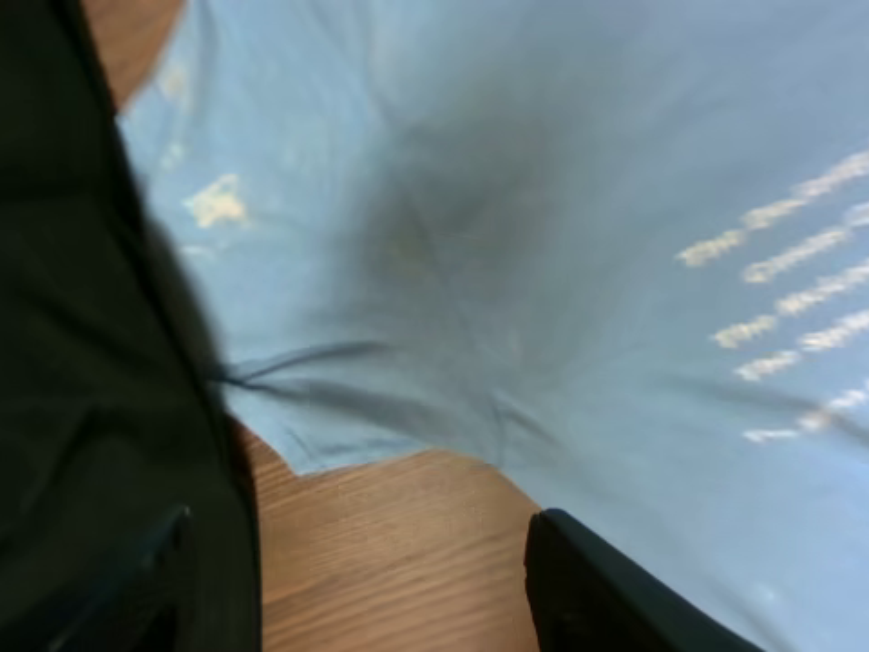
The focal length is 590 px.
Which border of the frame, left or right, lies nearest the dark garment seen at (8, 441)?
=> left
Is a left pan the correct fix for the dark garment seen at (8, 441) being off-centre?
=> yes
